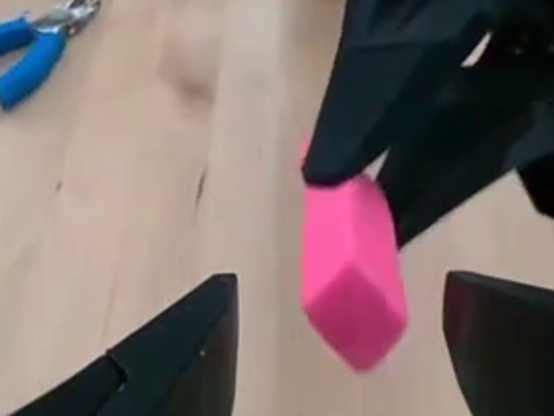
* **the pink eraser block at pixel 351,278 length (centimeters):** 4
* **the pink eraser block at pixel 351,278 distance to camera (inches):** 4
